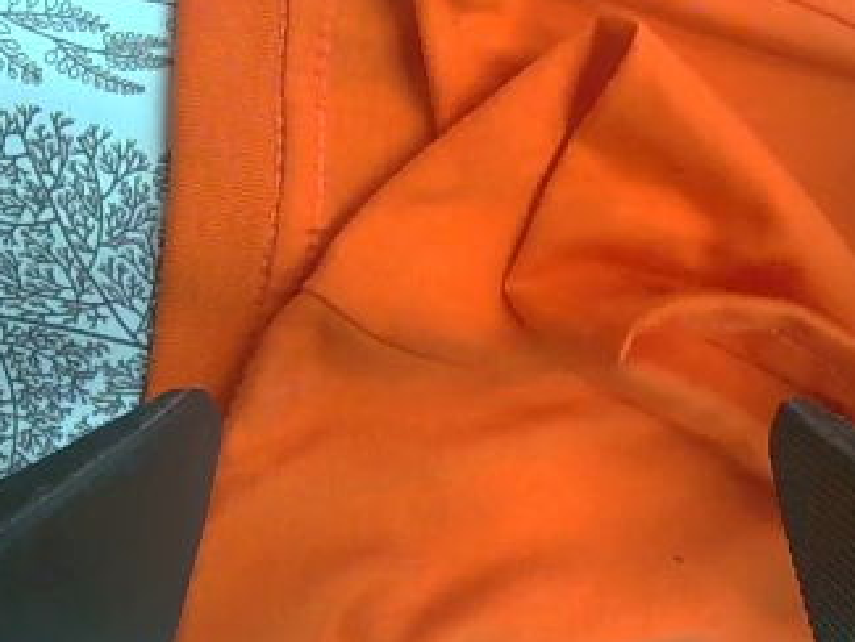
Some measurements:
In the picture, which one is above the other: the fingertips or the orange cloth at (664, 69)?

The orange cloth at (664, 69)

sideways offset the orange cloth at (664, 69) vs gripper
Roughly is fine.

Right: 3 centimeters

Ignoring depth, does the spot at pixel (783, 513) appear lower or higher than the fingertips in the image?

Lower

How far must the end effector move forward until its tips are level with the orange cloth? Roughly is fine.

9 centimeters

